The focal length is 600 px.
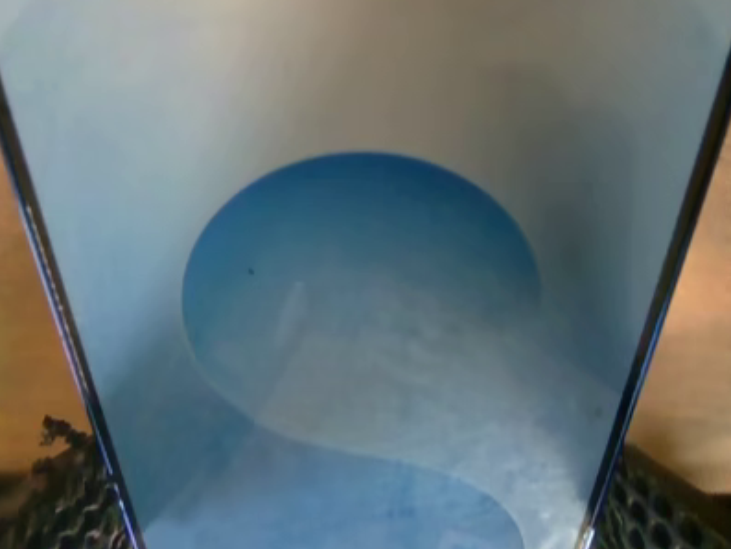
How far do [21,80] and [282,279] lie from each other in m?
0.034

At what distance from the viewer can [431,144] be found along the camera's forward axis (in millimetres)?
65

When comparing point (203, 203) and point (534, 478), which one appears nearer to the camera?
point (203, 203)

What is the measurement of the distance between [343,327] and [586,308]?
0.100ft

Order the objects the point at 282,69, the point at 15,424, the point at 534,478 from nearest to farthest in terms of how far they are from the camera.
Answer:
the point at 282,69, the point at 534,478, the point at 15,424

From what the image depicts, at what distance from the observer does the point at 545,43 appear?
60 mm

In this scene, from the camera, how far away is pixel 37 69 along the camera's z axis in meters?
0.060

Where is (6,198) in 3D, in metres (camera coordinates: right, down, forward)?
(-0.087, -0.019, 0.145)

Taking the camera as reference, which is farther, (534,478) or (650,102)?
(534,478)

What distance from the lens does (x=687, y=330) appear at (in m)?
0.226

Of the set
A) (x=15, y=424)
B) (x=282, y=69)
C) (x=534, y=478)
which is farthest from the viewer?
(x=15, y=424)

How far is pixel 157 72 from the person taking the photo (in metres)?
0.060

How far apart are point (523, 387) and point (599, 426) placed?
0.044ft

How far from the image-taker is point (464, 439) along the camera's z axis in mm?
84

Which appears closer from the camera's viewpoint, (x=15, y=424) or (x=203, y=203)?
(x=203, y=203)

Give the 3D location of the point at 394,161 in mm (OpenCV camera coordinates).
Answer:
(3, -12, 66)

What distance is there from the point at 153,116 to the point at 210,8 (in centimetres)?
1.3

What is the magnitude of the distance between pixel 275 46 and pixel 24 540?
0.209 ft

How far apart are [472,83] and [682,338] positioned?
0.679 ft

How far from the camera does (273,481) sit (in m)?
0.087

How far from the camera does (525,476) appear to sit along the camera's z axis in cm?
8.7

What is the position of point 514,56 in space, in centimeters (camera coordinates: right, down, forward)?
(1.5, -2.2, 6.0)

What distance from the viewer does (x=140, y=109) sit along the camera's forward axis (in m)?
0.062
